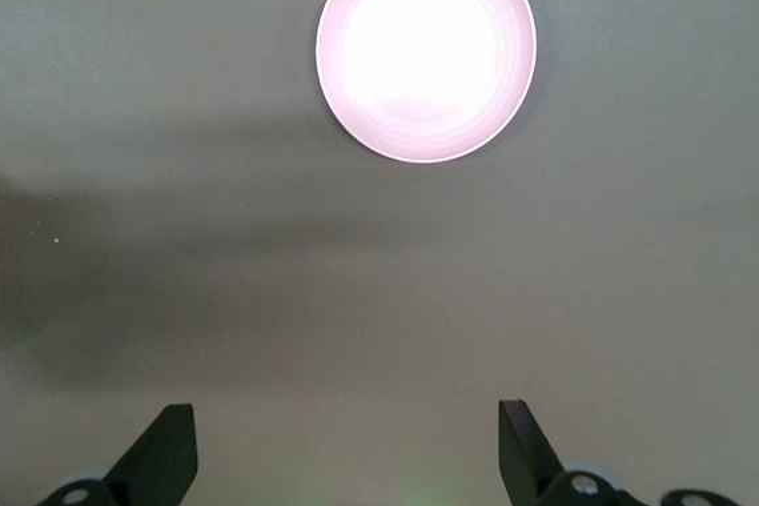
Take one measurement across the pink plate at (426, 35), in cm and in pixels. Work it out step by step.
Actual span: about 19.6 cm
Edge pixels: (317, 47), (535, 47)
Span in the image = 535 - 317 = 218 px
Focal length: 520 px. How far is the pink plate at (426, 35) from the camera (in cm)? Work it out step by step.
Distance = focal length * actual span / span in the image = 520 * 19.6 / 218 = 46.8 cm
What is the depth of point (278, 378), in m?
0.59
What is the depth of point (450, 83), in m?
0.48
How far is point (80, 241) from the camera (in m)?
0.55
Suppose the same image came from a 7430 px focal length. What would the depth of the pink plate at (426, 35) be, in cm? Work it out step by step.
Distance = focal length * actual span / span in the image = 7430 * 19.6 / 218 = 668.0 cm
